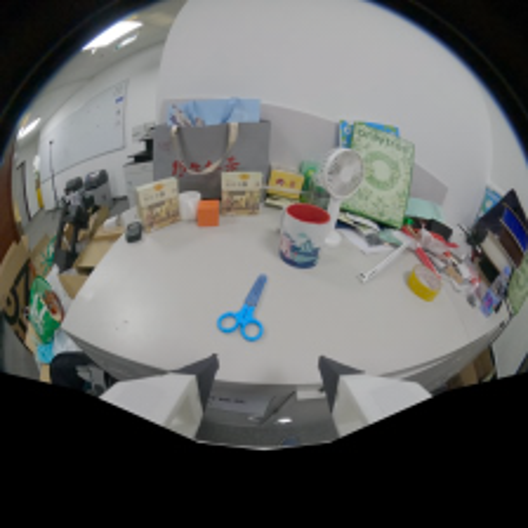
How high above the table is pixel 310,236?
7.2 cm.
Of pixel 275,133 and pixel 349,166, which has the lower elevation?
Pixel 349,166.
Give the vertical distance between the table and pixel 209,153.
15.9 cm.
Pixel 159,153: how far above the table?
16.5 cm.
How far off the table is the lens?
24.0 cm.
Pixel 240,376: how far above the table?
0.0 cm.
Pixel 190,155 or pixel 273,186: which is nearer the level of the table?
Pixel 273,186.
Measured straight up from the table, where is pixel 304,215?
7.4 cm.
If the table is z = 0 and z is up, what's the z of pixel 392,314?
0.0 cm.
